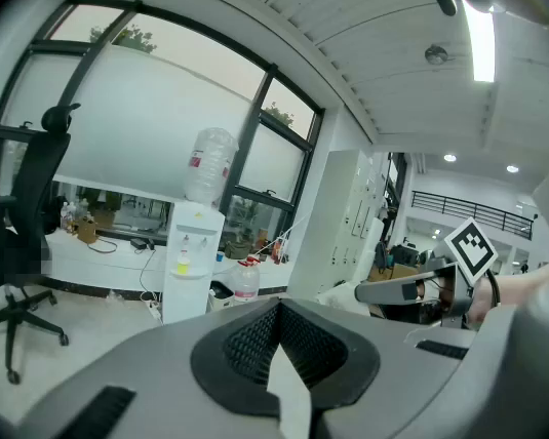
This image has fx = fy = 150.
farther from viewpoint the point at (380, 146) vs the point at (281, 186) ... The point at (380, 146).
the point at (380, 146) to the point at (281, 186) dist ... 220 centimetres.
the point at (326, 160) compared to the point at (168, 127), nearer ... The point at (168, 127).
the point at (386, 224) z-depth ... 277 centimetres.
the point at (266, 200) depth ... 181 centimetres.
